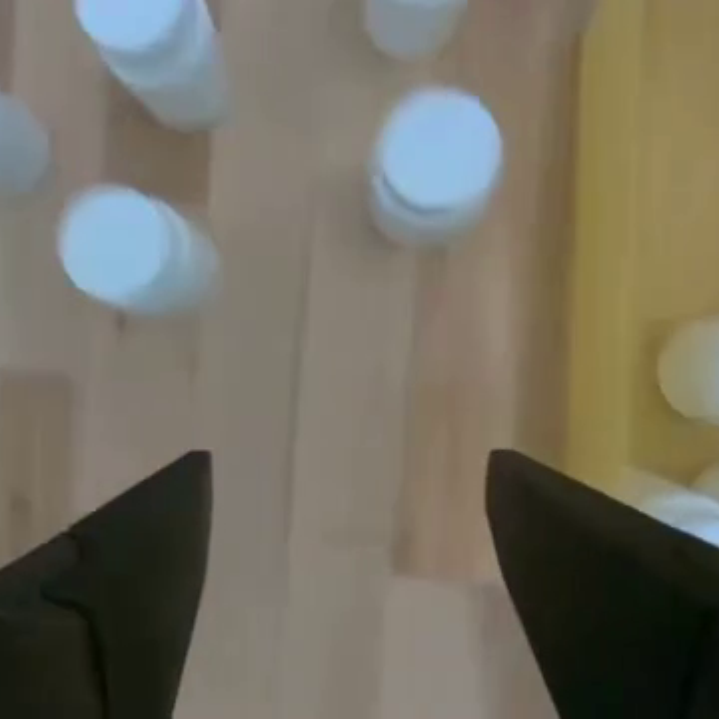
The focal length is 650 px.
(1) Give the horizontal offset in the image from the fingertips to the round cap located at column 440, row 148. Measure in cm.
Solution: Right: 3.4 centimeters.
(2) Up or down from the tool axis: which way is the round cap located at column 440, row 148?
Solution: Up.
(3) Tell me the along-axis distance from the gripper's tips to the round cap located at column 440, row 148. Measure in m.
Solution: 0.105 meters.
